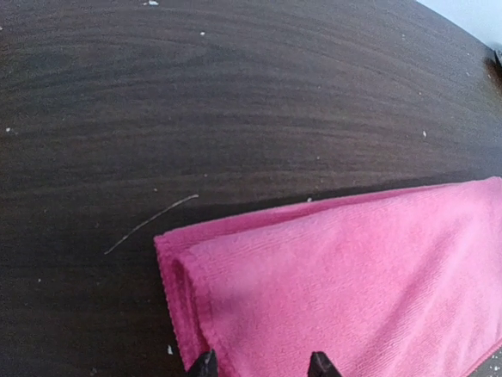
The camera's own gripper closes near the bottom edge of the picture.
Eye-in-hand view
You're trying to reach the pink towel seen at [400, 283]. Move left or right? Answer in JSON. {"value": "right"}
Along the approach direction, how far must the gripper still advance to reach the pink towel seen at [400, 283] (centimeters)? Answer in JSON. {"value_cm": 5.8}
